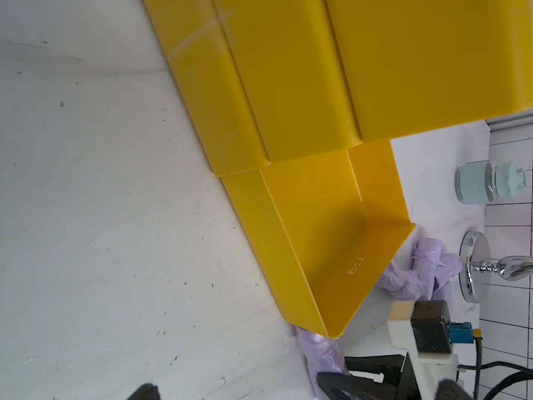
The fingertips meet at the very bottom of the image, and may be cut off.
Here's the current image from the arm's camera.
Relative to the end effector, the yellow plastic drawer located at (323, 215) falls on the right.
Ignoring sideways offset, the yellow plastic drawer located at (323, 215) is ahead of the fingertips along the tool axis by twenty-seven centimetres.
